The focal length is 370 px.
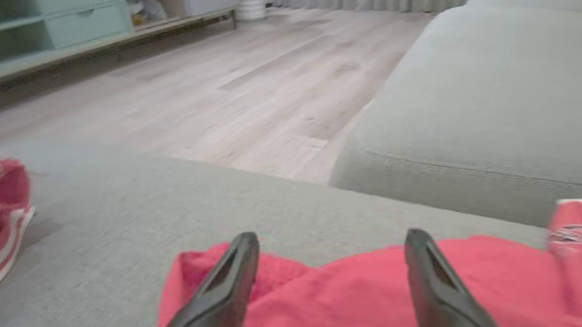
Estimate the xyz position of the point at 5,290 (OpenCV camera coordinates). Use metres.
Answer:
(-0.180, 0.080, 0.235)

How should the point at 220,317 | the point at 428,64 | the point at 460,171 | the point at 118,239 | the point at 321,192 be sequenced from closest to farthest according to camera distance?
the point at 220,317 → the point at 118,239 → the point at 321,192 → the point at 460,171 → the point at 428,64

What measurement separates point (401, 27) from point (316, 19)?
2.516 feet

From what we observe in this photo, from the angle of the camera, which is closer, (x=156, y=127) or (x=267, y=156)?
(x=267, y=156)

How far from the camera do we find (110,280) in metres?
0.232

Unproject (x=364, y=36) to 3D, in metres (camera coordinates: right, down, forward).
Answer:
(0.482, -0.818, 2.471)

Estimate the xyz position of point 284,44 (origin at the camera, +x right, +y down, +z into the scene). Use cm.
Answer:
(-3.5, -74.7, 245.2)

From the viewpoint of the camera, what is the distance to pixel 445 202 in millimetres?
404

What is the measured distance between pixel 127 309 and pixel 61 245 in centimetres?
9.7

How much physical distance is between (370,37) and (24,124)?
1927 mm

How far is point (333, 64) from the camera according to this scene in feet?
6.466

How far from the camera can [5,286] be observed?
0.779 ft

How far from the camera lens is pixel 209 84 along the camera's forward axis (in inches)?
71.58

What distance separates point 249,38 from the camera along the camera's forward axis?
2665 millimetres

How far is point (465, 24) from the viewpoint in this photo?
0.925 metres

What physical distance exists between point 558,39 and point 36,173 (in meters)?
0.923

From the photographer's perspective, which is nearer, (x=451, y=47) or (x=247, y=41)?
(x=451, y=47)

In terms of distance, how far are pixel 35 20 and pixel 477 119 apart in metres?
2.012

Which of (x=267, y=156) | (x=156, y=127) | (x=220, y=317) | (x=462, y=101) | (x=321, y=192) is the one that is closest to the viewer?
(x=220, y=317)

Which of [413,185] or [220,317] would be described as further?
[413,185]

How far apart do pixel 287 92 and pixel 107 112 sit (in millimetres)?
746

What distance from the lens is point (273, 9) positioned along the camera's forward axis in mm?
3625

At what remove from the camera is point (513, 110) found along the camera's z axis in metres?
0.458
